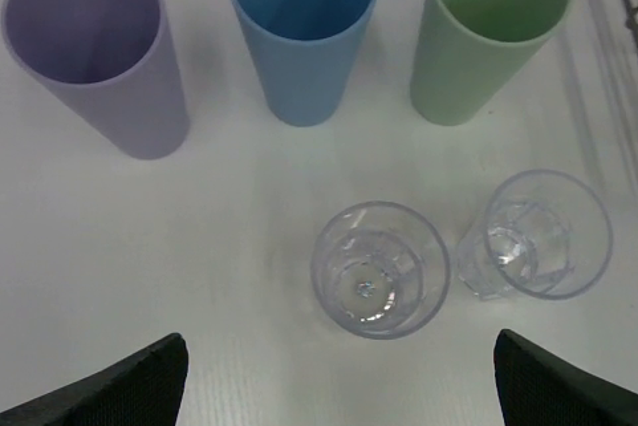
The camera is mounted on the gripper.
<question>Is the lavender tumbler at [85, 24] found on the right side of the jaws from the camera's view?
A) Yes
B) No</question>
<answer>B)</answer>
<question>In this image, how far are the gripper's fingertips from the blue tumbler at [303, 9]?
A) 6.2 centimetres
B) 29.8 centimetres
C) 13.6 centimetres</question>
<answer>B)</answer>
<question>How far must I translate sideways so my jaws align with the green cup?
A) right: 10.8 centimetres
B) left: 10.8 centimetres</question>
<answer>A)</answer>
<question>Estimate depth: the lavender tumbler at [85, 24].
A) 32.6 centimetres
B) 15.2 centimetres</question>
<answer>A)</answer>
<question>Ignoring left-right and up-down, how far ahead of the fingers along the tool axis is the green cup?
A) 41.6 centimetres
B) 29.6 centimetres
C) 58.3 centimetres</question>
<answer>B)</answer>
